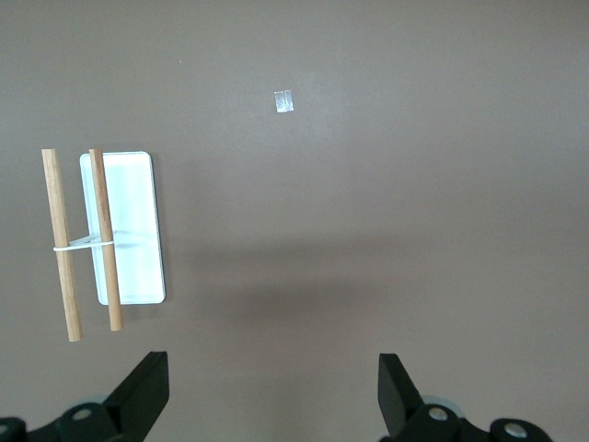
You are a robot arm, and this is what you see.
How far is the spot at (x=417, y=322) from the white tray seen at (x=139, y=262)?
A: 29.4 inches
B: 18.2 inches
B

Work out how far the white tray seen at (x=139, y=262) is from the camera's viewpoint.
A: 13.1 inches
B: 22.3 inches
B

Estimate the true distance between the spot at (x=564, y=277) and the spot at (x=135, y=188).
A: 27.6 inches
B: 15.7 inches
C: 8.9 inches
A

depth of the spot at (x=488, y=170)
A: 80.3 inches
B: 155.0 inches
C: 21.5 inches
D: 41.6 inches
C

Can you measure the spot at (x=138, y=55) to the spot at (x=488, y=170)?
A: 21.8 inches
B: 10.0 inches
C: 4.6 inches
A

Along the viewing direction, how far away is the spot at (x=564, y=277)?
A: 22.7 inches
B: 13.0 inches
A

